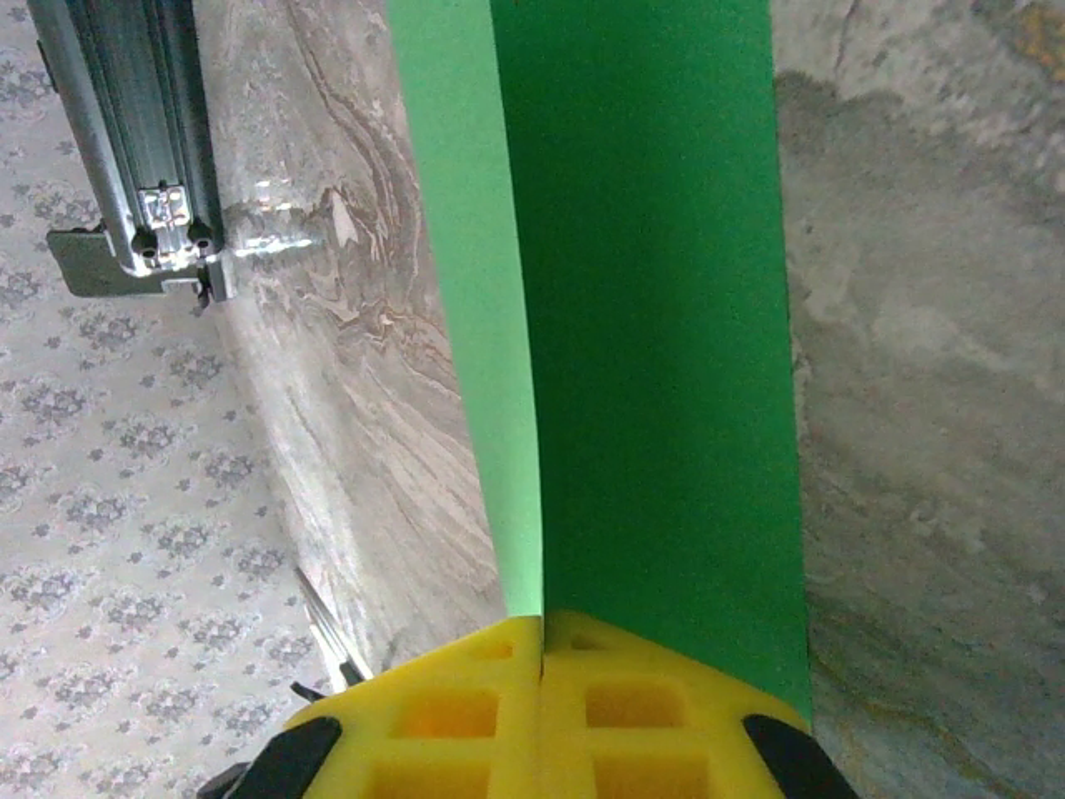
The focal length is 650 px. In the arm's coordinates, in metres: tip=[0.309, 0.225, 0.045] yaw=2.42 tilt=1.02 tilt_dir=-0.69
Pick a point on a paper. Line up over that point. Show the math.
Paper: at (649, 333)
Where the gripper would land: (638, 597)
Gap right in the picture ≈ -0.006 m
Gap up in the picture ≈ 0.041 m
Picture right, in the arm's axes = (cos(yaw), sin(yaw)) = (cos(2.42), sin(2.42)) = (-0.751, 0.661)
Picture up, in the arm's axes = (-sin(yaw), cos(yaw)) = (-0.661, -0.751)
Move = gap right × picture right + gap up × picture up = -0.006 × (-0.751, 0.661) + 0.041 × (-0.661, -0.751) = (-0.023, -0.035) m
New position = tip + move = (0.309, 0.225) + (-0.023, -0.035) = (0.286, 0.190) m
Distance to move = √((-0.023)² + (-0.035)²) = 0.042 m
Lined up already (within 0.02 m)? 0.042 ≥ 0.02, so no
